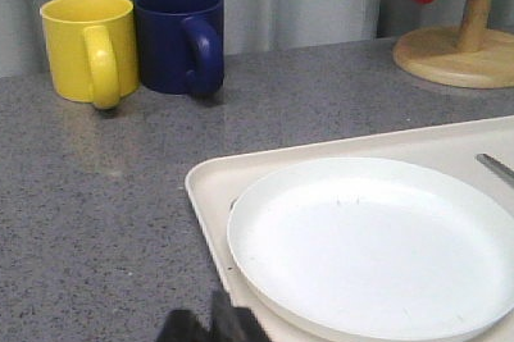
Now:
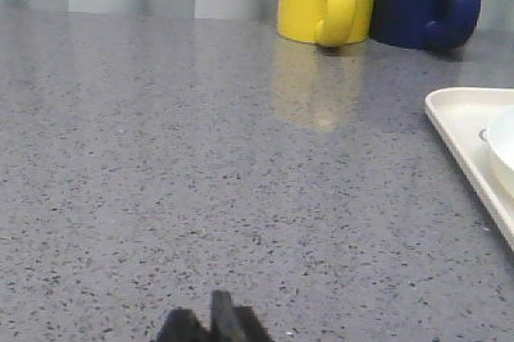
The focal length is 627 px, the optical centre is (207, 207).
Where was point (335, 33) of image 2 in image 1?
[105, 99]
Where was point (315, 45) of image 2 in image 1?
[92, 106]
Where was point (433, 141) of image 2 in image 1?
[195, 223]
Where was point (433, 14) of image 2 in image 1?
[189, 65]
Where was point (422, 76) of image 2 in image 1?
[186, 133]
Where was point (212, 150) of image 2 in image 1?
[6, 281]
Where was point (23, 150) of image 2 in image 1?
out of view
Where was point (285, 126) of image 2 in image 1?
[70, 231]
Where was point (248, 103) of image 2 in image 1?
[35, 205]
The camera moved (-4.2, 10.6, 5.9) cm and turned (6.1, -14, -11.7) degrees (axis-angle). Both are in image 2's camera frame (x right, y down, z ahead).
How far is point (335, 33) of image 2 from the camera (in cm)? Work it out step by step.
In image 1: (105, 99)
Lens distortion: small
Corrected for the turn = (105, 99) rotated by (-6.1, 14, 11.7) degrees = (275, 165)
Parallax in y = 165 - 33 = 132 px
Pixels from centre = 165 - 207 = -42 px
Depth = (focal length * move down - pixels from centre * move ahead) / parallax = (627 * 10.6 - (-42) * 5.9) / 132 = (6646.2 - (-247.8)) / 132 = 6894 / 132 = 52.2 cm
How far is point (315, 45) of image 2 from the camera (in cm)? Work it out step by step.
In image 1: (92, 106)
Lens distortion: small
Corrected for the turn = (92, 106) rotated by (-6.1, 14, 11.7) degrees = (262, 169)
Parallax in y = 169 - 45 = 124 px
Pixels from centre = 169 - 207 = -38 px
Depth = (focal length * move down - pixels from centre * move ahead) / parallax = (627 * 10.6 - (-38) * 5.9) / 124 = (6646.2 - (-224.2)) / 124 = 6870.4 / 124 = 55.4 cm
